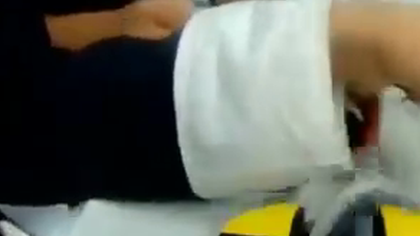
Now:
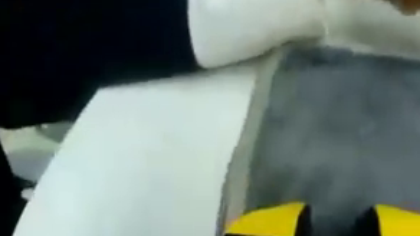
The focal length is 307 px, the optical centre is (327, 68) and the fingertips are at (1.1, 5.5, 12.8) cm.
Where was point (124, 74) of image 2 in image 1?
[118, 187]
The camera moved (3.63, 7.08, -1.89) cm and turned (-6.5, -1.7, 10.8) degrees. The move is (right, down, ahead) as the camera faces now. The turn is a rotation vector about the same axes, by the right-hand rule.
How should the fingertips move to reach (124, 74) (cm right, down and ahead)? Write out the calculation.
Same point in image 1: (118, 187)
Lens distortion: too large to triangulate
Depth by eye ~ 18.1 cm
Right of the camera ~ -14.3 cm
Down from the camera ~ 0.4 cm
Offset = (right, down, depth) - fingertips = (-14.3, 0.4, 18.1) - (1.1, 5.5, 12.8) = (-15.4, -5.1, 5.3) cm
Between the fingers? no
